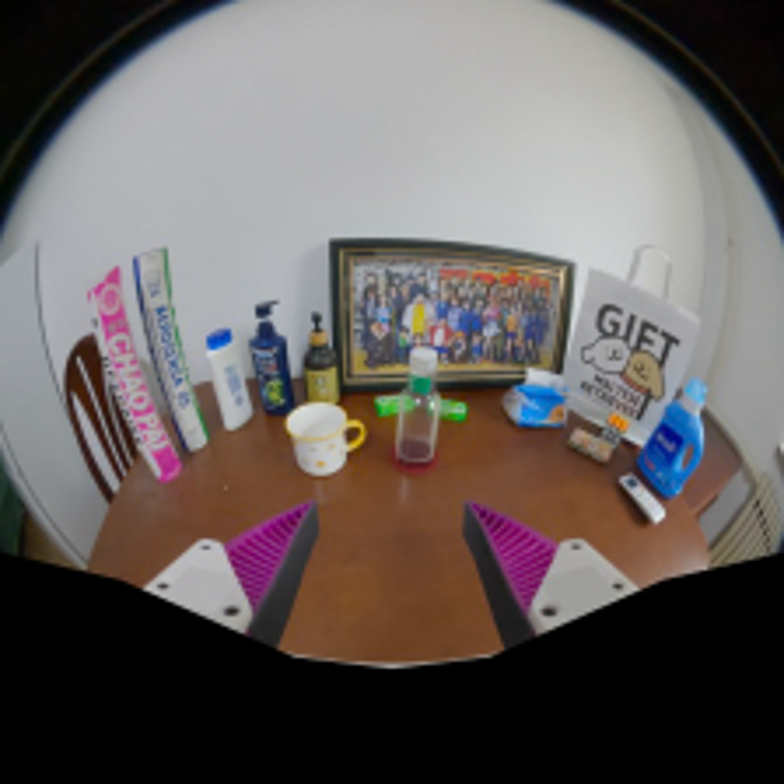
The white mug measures 110 millimeters across.
